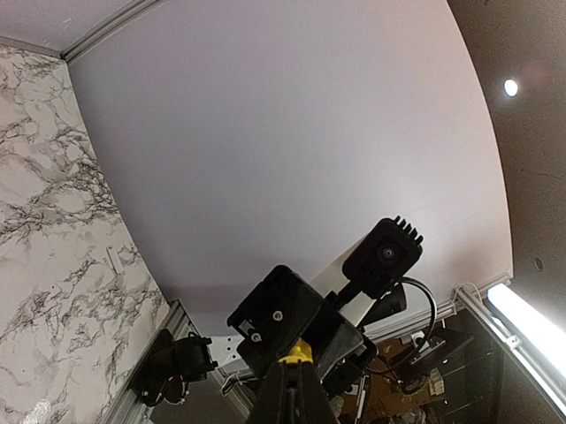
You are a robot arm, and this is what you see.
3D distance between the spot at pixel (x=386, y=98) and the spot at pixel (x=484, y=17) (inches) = 73.6
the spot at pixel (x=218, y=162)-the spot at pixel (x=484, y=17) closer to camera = spot at pixel (x=218, y=162)
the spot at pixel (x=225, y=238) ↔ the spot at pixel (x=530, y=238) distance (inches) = 92.0
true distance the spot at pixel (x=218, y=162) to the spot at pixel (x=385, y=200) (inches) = 15.3
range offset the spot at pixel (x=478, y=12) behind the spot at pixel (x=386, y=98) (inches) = 35.2
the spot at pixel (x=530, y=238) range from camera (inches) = 71.6
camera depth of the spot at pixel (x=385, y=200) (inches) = 26.2
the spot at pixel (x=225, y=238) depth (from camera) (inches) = 27.3
